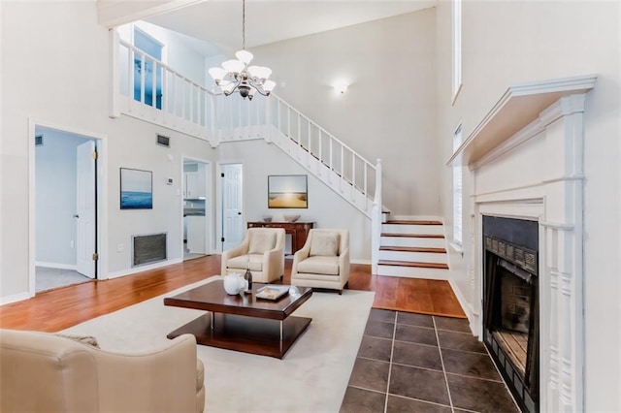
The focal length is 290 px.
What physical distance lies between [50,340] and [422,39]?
24.4 feet

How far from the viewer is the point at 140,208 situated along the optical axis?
5.33 m

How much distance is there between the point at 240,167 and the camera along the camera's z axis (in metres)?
7.88

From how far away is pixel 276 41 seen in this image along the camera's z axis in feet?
24.1

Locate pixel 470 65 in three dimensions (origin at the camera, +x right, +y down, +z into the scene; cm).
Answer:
(149, -131, 270)

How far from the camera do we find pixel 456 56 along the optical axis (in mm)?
3666

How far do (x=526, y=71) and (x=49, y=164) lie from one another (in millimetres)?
7323

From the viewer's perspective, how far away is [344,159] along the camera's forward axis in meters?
6.90

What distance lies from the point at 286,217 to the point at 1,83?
15.2 ft

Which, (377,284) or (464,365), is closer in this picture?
(464,365)

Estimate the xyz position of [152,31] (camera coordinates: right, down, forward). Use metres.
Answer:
(-3.79, -4.21, 6.96)

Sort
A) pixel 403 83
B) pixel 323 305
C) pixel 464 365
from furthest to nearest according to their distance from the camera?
pixel 403 83 > pixel 323 305 > pixel 464 365

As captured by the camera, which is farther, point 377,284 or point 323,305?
point 377,284

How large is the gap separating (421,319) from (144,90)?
6.33 meters

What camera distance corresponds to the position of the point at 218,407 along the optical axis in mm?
1722

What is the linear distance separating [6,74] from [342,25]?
19.8 feet

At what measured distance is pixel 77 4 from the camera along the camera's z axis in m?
4.32

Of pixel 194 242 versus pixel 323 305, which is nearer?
pixel 323 305

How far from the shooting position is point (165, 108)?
584 cm

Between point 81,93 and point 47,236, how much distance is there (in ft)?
10.0

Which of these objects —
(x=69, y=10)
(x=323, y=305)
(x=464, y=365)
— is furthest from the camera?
(x=69, y=10)

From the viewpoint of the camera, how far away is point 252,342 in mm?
2475

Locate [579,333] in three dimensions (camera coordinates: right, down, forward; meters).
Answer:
(0.99, 0.47, 1.07)
